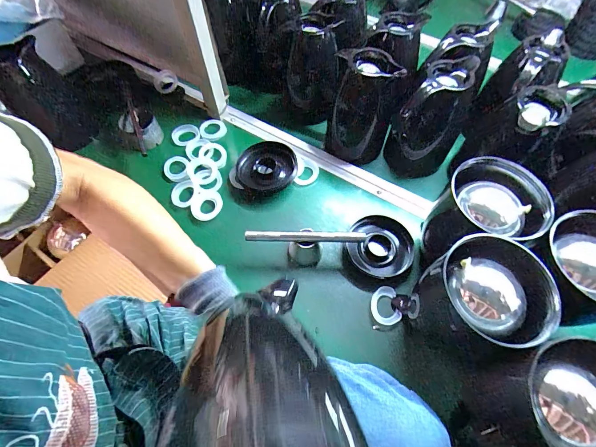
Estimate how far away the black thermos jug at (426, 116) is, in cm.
61.0
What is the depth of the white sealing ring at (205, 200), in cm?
61.2
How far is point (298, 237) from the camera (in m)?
0.513
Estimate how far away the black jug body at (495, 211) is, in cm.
46.9
